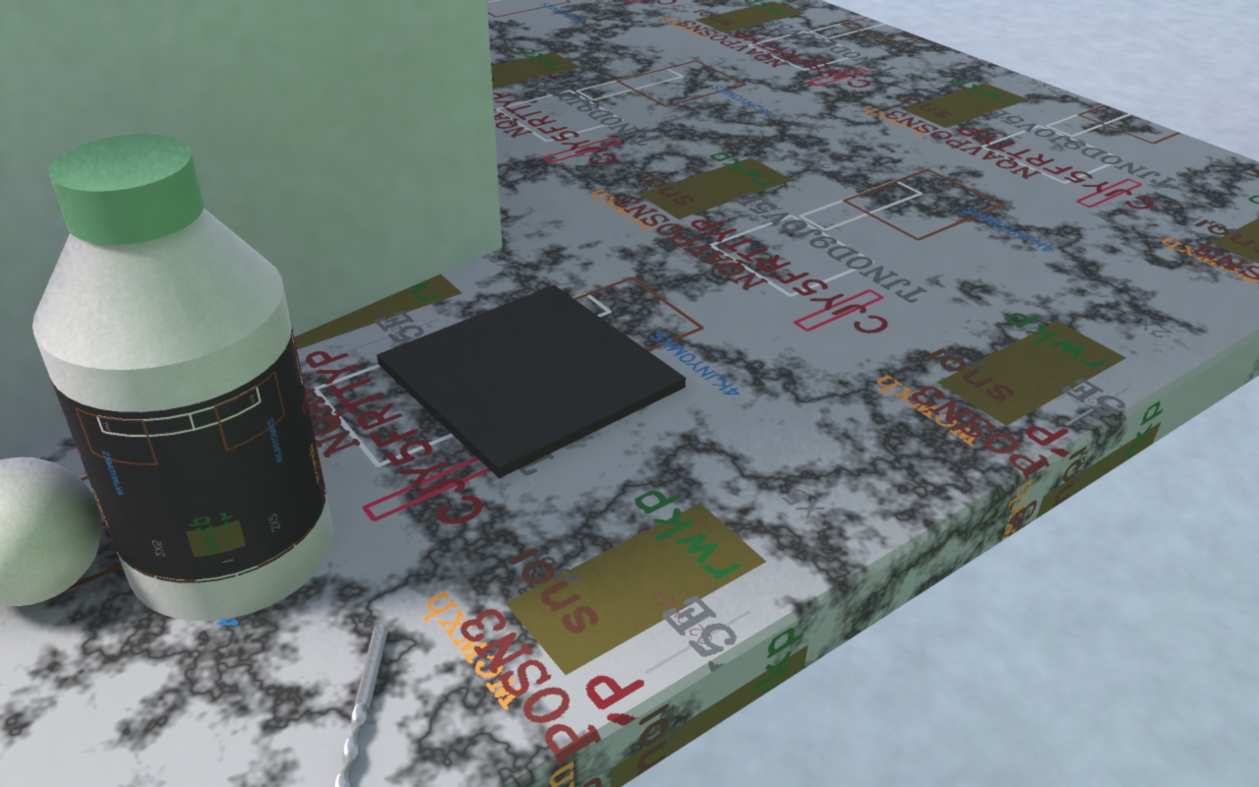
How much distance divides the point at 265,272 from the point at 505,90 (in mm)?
362

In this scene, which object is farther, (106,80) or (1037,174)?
(1037,174)

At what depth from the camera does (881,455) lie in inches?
13.86

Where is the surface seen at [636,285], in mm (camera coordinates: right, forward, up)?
(3, 435, 44)

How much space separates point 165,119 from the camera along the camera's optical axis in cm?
33.0

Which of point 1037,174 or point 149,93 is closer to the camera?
point 149,93

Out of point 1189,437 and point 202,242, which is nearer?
point 202,242

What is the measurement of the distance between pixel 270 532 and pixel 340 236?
14.7 centimetres

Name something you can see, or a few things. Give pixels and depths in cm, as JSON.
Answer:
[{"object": "bottle", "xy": [181, 386], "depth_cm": 24.7}]

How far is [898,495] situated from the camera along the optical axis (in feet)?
1.105

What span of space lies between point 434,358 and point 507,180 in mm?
153

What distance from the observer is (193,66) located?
0.329 m

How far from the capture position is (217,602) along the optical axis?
28.8 centimetres

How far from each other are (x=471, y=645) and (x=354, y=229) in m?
0.181

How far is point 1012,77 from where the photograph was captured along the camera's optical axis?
628 millimetres

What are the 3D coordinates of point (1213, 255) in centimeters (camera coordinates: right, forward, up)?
(25.2, 46.3, 6.0)

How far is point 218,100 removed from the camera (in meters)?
0.340

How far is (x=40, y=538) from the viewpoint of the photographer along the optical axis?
275 millimetres
